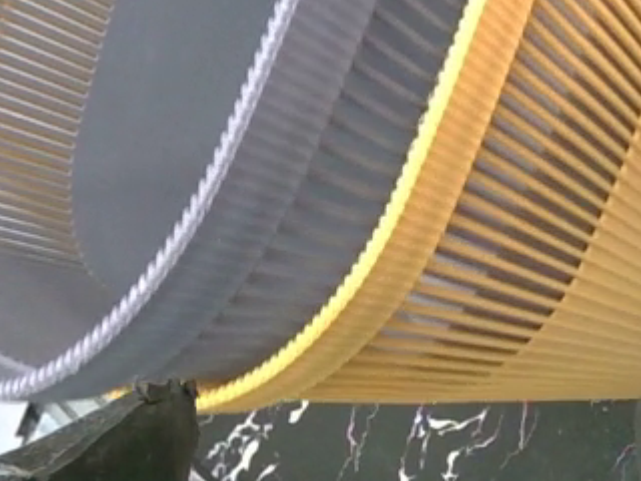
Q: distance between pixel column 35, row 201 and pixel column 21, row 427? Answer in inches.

21.2 in

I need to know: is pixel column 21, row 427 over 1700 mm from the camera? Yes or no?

no

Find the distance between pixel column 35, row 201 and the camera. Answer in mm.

356 mm

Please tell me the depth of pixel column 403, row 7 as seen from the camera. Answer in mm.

171 mm

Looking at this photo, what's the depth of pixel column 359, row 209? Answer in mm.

183 mm

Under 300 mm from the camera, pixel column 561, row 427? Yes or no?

no

